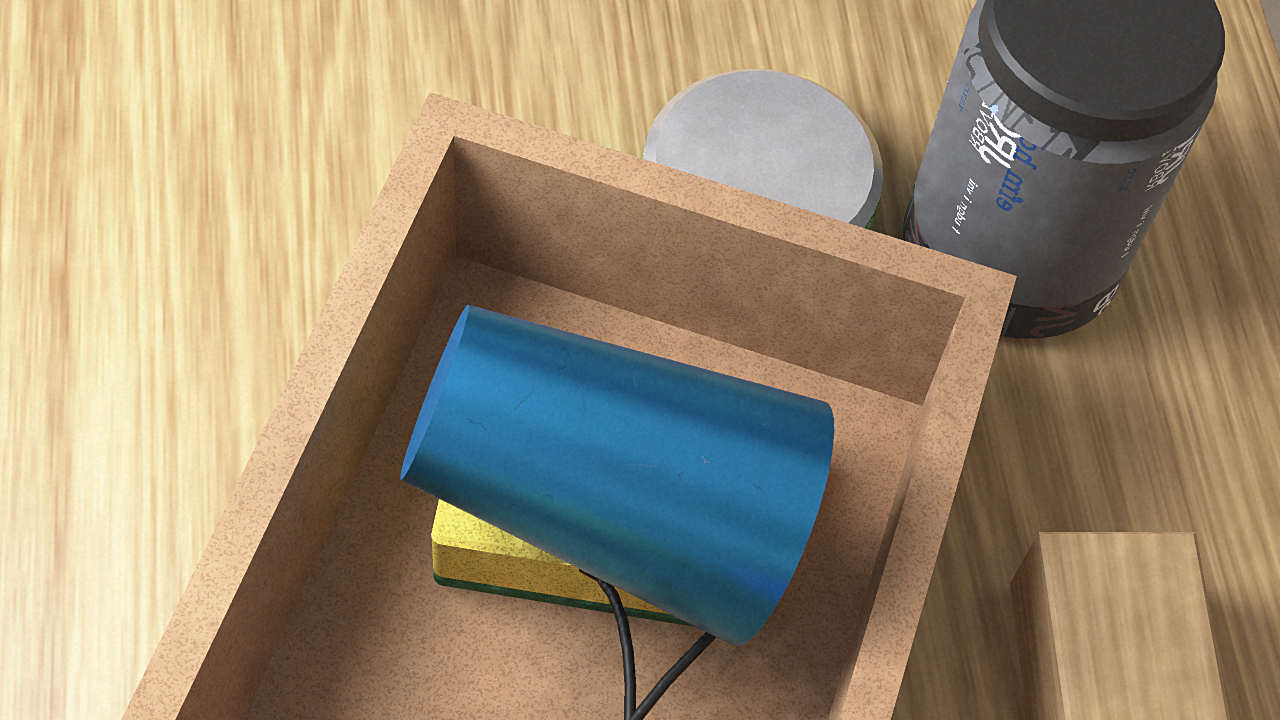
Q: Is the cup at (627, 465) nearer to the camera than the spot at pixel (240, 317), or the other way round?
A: the cup at (627, 465)
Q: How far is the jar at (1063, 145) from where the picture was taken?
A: 62 cm
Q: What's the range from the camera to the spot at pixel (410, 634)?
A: 65 cm
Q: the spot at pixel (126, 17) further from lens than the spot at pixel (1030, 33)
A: yes
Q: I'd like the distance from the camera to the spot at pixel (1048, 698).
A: 63 cm
